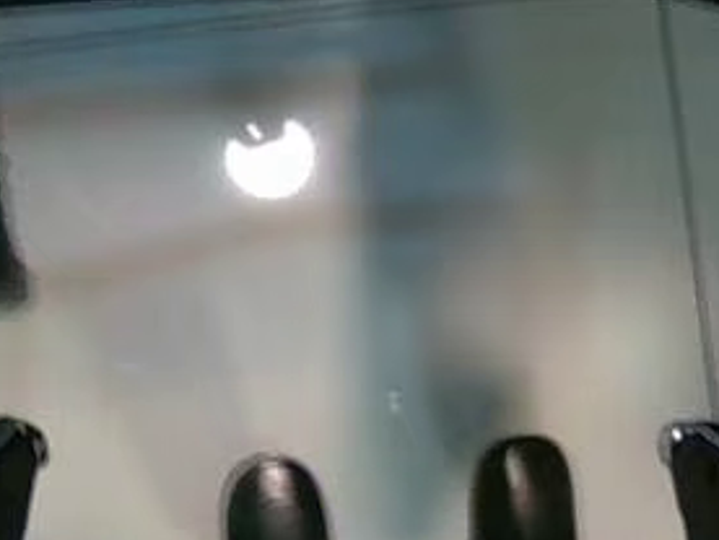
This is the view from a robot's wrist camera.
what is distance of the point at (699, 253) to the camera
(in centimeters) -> 70.2 cm
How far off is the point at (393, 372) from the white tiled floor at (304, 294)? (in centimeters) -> 7.3 cm
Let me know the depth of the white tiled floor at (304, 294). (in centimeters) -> 63.5 cm
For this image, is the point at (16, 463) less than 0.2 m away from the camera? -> yes
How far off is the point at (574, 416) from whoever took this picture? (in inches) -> 26.7 in
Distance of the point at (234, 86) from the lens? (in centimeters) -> 62.7 cm
